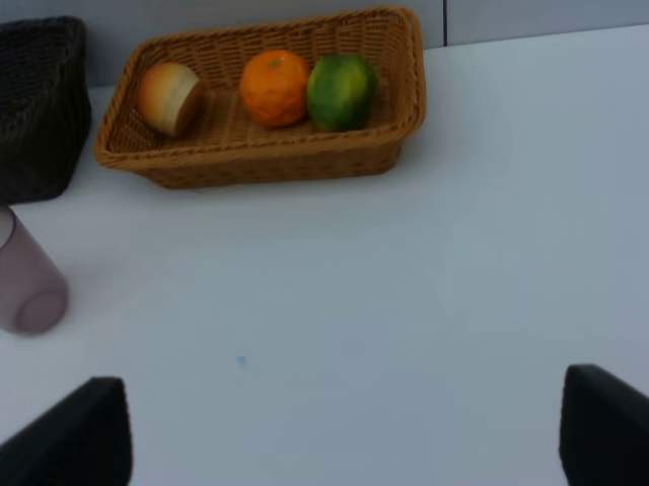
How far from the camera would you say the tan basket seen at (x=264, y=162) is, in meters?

about 0.55 m

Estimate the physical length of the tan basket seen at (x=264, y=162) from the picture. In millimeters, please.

about 308 mm

